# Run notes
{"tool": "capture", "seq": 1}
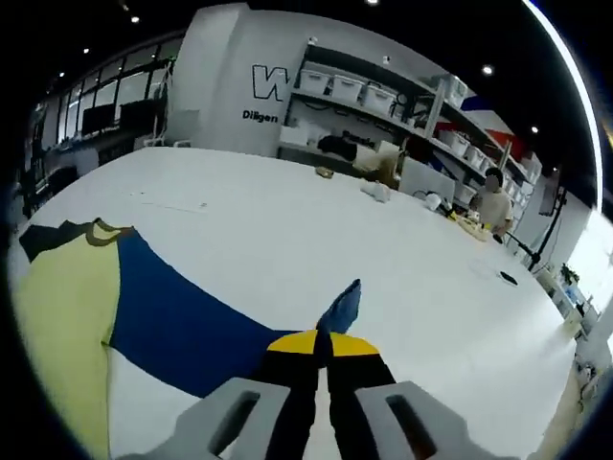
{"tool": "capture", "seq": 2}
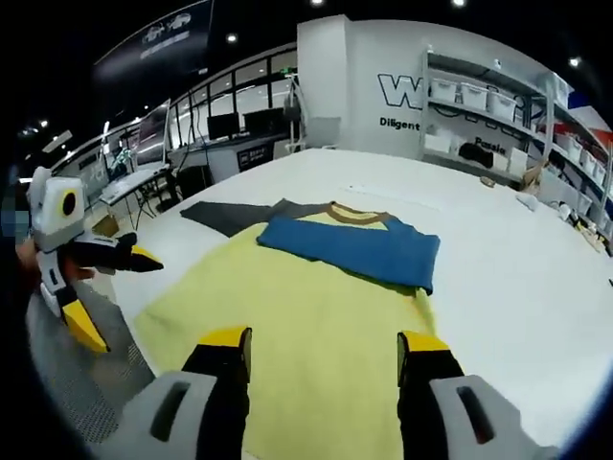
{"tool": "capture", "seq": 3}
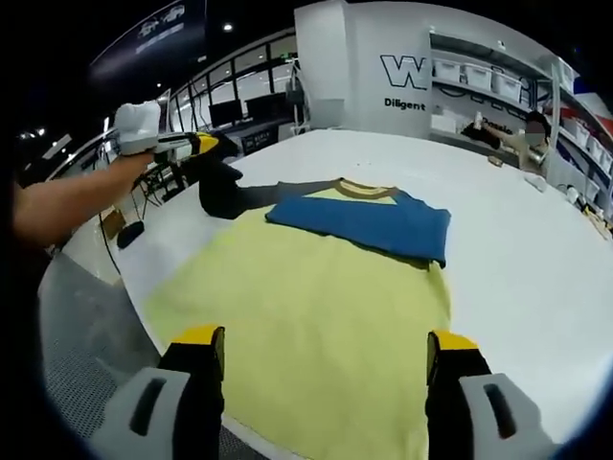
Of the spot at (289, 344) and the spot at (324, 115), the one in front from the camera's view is the spot at (289, 344).
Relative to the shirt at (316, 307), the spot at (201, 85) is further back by 3.23 m.
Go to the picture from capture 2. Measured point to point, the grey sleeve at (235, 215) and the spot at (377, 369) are 0.41 m apart.
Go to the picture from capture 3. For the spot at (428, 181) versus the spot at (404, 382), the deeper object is the spot at (428, 181).
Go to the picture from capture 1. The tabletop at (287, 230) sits 0.40 m from the camera.
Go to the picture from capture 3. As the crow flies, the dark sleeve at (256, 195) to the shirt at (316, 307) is 0.30 m.
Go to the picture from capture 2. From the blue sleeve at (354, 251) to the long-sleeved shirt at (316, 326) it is 0.14 m.
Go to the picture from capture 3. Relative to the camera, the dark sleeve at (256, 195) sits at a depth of 0.42 m.
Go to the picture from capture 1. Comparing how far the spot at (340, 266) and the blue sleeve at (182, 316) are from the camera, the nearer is the blue sleeve at (182, 316).
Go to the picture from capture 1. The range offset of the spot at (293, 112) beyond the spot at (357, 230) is 1.62 m.
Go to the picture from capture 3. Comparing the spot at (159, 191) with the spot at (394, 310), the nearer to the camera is the spot at (394, 310).
